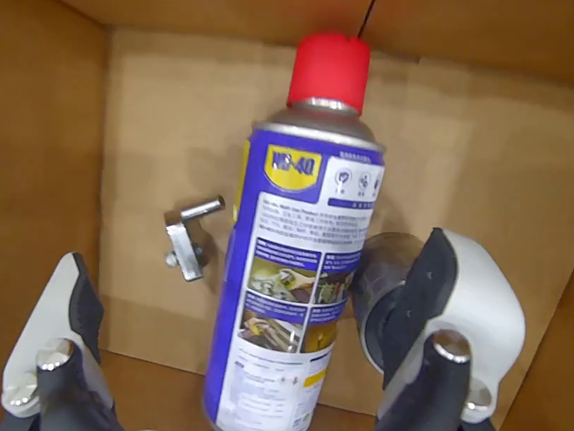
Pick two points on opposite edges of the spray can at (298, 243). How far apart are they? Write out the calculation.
Actual size: about 6.0 cm
Edges: (232, 230), (359, 255)
Apparent size = sqrt((359 - 232)^2 + (255 - 230)^2) = 129 px
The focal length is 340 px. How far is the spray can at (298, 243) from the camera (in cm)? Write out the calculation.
Distance from the camera = focal length * actual size / apparent size = 340 * 6.0 / 129 = 15.8 cm
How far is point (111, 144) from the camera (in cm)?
20.9
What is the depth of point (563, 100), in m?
0.166
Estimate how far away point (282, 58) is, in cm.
18.5
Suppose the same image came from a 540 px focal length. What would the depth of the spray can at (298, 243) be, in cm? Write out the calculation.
Distance from the camera = focal length * actual size / apparent size = 540 * 6.0 / 129 = 25.1 cm
